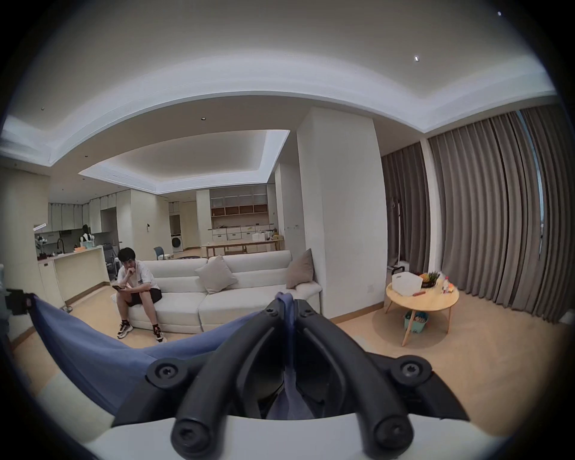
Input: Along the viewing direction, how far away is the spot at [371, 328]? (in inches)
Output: 58.0 inches
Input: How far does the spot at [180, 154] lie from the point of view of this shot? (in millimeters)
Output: 2770 millimeters
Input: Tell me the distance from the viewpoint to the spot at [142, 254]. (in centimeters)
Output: 369.1 centimeters
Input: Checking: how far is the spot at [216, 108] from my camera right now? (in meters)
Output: 1.322 meters
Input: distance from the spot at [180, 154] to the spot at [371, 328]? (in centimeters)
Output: 418.4 centimeters
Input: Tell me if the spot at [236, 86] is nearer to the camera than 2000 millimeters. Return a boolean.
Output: true
